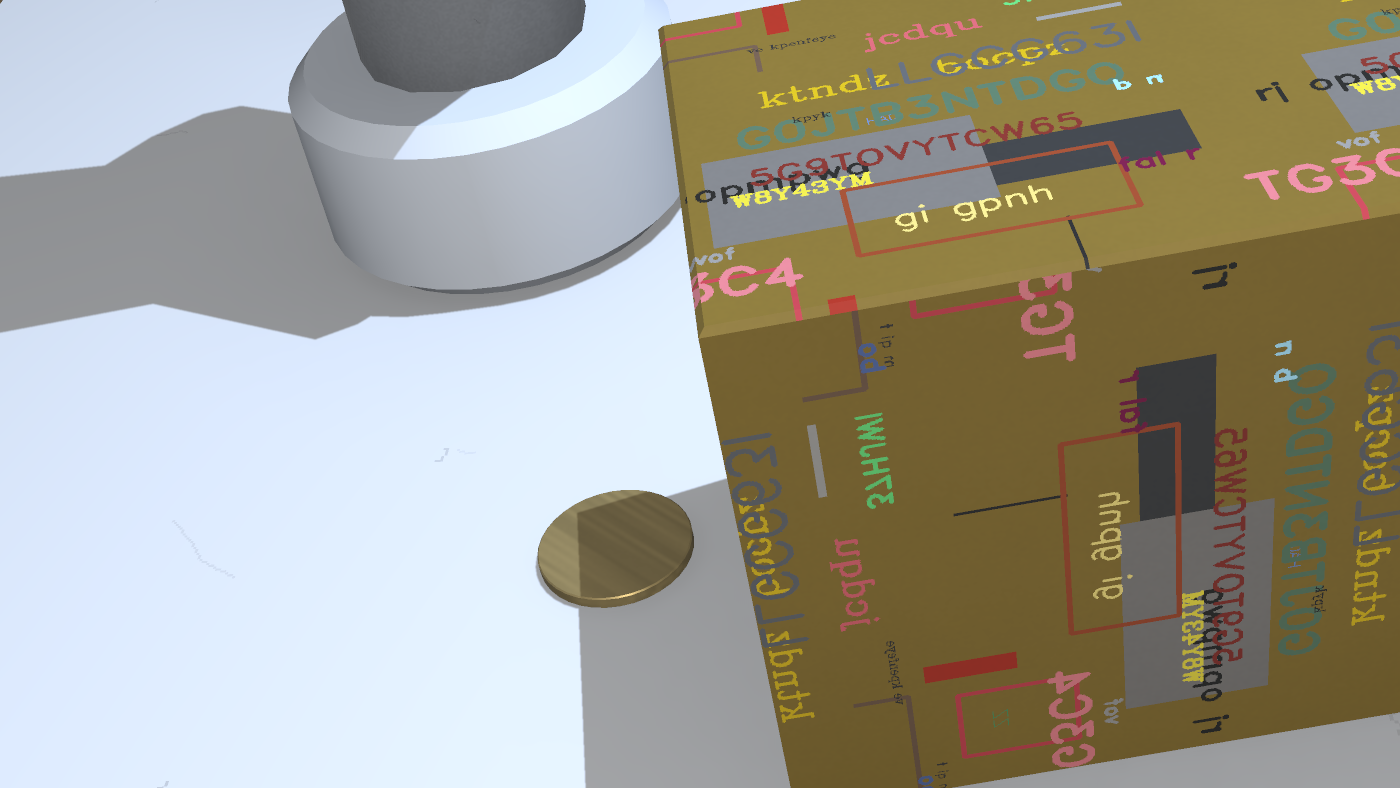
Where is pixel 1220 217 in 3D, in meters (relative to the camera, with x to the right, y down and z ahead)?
(0.052, -0.018, 0.189)

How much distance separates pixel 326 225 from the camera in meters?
0.36

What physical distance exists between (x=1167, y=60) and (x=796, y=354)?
0.06 m

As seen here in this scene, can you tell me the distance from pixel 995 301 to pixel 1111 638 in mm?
52

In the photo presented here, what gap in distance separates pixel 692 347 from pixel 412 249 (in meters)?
0.05

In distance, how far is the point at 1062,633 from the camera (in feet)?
0.72

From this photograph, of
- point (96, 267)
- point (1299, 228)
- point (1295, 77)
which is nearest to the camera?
point (1299, 228)

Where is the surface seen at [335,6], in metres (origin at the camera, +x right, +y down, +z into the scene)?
(-0.084, -0.090, 0.438)

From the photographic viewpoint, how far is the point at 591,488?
0.954 ft

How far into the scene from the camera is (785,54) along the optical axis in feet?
0.75

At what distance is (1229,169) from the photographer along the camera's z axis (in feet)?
0.64

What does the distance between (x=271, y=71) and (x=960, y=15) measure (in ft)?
0.75

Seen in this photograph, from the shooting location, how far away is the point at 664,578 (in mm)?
270

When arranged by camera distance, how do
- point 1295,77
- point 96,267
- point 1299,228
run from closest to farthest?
point 1299,228 < point 1295,77 < point 96,267

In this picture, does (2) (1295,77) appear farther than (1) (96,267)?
No

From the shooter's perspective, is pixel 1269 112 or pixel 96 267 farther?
pixel 96 267

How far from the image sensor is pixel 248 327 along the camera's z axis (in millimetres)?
341

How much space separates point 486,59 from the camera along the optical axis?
320 mm

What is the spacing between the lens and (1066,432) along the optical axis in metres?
0.20

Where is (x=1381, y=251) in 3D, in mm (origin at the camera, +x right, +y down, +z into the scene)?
(68, -14, 189)

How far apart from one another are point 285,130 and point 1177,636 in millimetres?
240

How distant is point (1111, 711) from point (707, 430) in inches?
3.56
